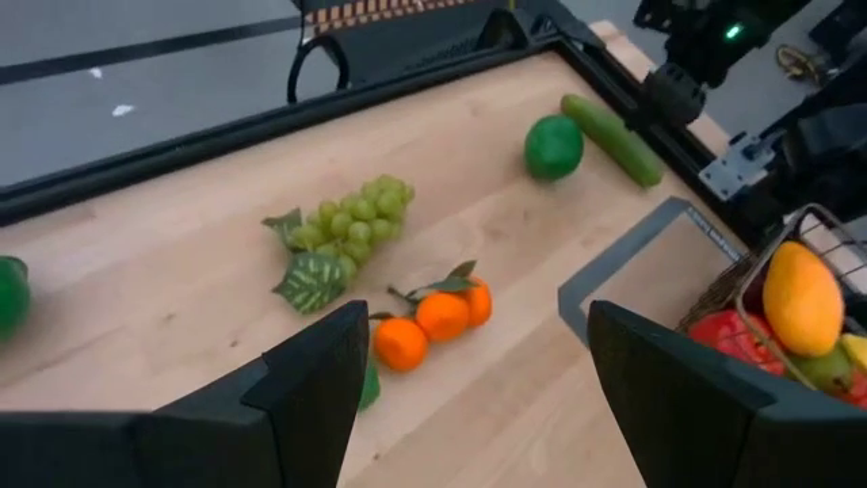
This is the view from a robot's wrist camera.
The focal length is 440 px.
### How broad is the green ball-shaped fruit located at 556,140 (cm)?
6.5 cm

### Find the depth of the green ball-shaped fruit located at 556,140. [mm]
478 mm

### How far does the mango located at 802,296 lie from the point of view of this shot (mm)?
393 mm

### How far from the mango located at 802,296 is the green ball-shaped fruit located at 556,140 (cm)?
27.1 cm

